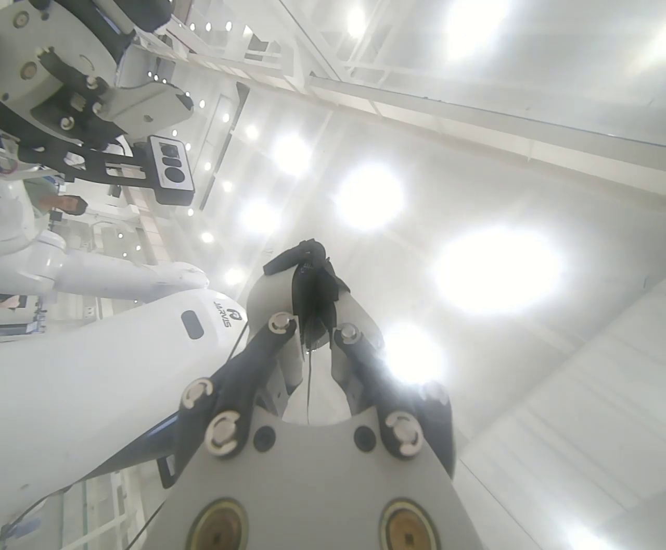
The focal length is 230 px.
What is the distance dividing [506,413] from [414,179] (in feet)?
12.277

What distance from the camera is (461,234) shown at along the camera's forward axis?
11.555 ft

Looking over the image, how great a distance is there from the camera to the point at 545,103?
2.762 metres

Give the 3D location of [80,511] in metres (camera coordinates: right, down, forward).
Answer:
(-2.454, 2.438, 2.377)

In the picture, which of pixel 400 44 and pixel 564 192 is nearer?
pixel 564 192

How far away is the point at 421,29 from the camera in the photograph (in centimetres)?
344.9

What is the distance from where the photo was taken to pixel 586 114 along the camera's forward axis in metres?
2.577

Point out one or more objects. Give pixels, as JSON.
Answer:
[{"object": "thin dark strand", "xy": [309, 375]}]

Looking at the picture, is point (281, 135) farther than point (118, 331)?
Yes

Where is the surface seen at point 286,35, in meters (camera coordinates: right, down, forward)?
(-0.636, -4.516, 4.429)

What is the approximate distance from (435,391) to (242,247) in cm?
593.6

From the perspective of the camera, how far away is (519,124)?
9.724ft

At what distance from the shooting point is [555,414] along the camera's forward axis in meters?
3.061

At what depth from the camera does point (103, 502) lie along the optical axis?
2543 millimetres

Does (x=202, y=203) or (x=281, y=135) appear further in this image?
(x=202, y=203)

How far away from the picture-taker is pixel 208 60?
5.277 metres

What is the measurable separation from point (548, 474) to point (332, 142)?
6.129 m

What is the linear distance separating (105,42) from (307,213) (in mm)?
4927
